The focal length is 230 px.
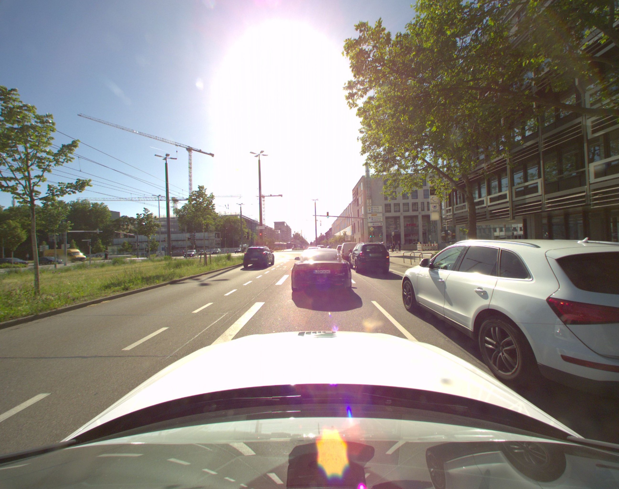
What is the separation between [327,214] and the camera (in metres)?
32.1

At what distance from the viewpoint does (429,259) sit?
14.8 ft

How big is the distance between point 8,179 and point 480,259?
11.0 meters

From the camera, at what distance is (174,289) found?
28.3 ft

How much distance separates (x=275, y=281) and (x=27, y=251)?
4684 inches

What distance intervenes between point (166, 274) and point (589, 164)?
2444 cm

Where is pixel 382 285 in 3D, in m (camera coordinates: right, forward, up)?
(2.59, 8.76, -1.58)

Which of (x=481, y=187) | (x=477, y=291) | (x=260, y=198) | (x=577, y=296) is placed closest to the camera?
(x=577, y=296)

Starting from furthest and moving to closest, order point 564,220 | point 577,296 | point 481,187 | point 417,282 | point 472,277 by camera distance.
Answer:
point 481,187 > point 564,220 > point 417,282 > point 472,277 > point 577,296

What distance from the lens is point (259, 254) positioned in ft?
54.5

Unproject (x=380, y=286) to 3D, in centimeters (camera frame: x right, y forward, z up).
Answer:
(243, 849, -158)

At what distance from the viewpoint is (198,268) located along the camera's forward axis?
13517mm

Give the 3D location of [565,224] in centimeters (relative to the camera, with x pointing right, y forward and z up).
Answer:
(1973, 1816, 147)

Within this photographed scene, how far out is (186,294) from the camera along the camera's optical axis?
7.53m

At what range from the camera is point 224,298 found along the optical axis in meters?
7.01

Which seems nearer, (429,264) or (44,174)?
(429,264)

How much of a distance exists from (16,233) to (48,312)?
44948 millimetres

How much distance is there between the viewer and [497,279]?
2820 millimetres

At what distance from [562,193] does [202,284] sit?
846 inches

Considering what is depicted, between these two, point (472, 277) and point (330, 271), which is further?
point (330, 271)

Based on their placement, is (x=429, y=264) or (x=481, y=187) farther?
(x=481, y=187)

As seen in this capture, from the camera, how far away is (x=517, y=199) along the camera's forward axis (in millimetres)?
18570

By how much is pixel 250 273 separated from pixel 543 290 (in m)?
12.8
